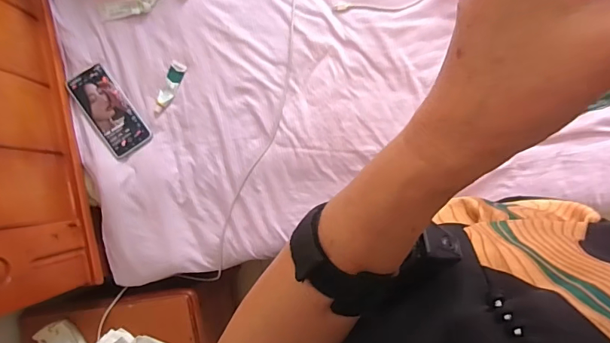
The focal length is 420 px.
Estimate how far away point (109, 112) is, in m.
0.75
